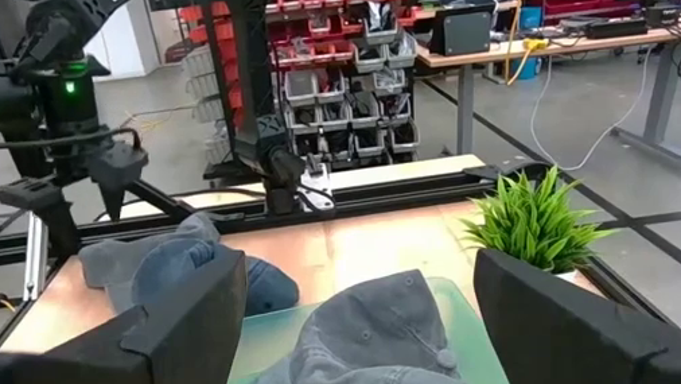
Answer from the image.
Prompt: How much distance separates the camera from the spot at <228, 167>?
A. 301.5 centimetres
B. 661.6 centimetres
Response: A. 301.5 centimetres

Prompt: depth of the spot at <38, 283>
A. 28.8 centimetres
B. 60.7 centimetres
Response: B. 60.7 centimetres

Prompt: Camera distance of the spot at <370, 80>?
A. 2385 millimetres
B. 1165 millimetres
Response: A. 2385 millimetres

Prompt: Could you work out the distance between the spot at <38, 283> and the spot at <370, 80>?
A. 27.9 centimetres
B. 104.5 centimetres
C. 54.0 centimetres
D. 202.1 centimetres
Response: D. 202.1 centimetres

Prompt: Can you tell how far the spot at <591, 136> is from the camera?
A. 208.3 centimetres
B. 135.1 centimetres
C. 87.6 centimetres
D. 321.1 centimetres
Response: D. 321.1 centimetres

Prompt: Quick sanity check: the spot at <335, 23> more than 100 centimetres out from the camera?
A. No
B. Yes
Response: B. Yes

